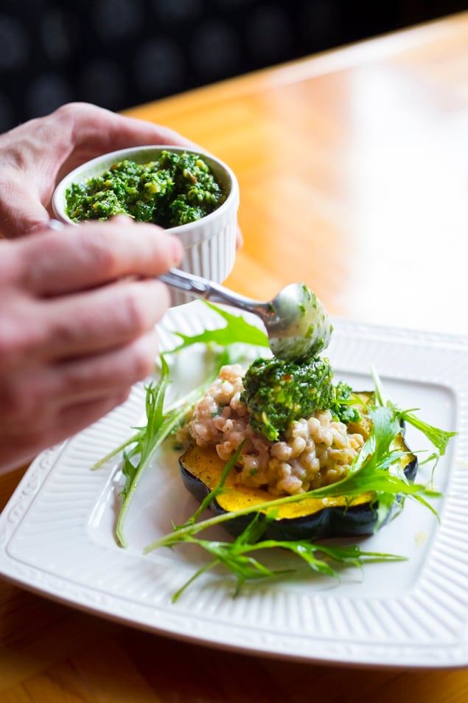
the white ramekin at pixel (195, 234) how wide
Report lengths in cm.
Approximately 9 cm.
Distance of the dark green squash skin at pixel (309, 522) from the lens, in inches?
Depth: 22 in.
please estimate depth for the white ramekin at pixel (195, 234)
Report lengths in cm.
59 cm.
